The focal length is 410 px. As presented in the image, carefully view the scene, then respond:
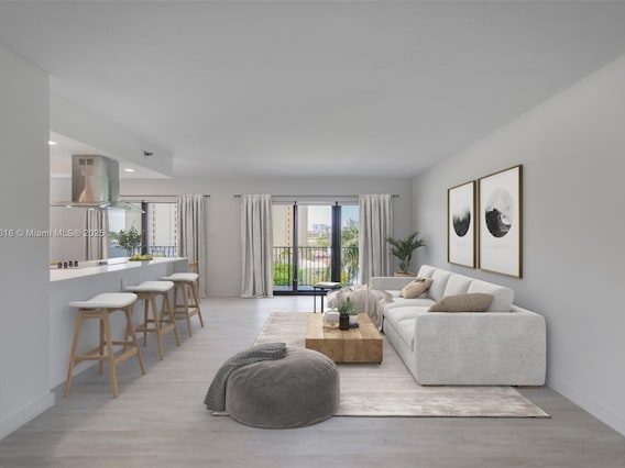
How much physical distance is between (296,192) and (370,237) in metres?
1.80

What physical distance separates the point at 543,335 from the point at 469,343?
61 centimetres

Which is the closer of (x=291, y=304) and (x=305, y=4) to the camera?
(x=305, y=4)

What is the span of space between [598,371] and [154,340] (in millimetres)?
4614

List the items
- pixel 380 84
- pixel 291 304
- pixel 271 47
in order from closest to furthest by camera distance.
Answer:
pixel 271 47, pixel 380 84, pixel 291 304

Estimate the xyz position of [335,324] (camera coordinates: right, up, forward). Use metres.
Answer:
(0.25, -1.01, 4.59)

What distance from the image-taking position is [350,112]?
12.9 ft

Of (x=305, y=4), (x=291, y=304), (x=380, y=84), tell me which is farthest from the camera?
(x=291, y=304)

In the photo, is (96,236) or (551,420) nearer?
(551,420)

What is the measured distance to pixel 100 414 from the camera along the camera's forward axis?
3.00 meters

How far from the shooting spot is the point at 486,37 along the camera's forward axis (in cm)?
244

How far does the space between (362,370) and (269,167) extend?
4215mm

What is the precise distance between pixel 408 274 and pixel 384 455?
17.1 feet

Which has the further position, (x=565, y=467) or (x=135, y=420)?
(x=135, y=420)

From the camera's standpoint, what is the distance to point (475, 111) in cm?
390

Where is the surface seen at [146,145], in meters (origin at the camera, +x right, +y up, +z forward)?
(-2.16, 1.16, 5.39)

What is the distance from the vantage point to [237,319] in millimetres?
6338

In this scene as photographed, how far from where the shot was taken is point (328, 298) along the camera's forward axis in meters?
6.00

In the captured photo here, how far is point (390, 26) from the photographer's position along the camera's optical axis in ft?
7.61

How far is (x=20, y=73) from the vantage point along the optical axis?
2815mm

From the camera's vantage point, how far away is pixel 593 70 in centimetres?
291

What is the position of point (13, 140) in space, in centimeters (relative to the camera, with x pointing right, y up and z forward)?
(-200, 63, 277)

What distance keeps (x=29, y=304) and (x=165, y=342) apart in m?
2.32
